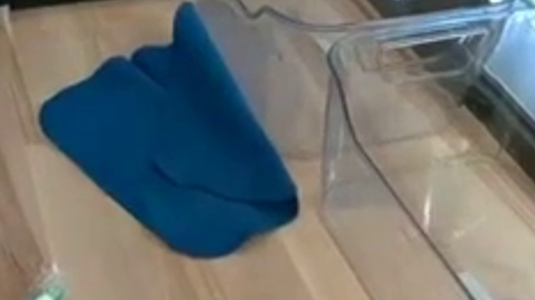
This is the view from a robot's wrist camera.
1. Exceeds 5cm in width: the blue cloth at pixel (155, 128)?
yes
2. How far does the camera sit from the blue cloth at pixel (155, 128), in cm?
50.8cm
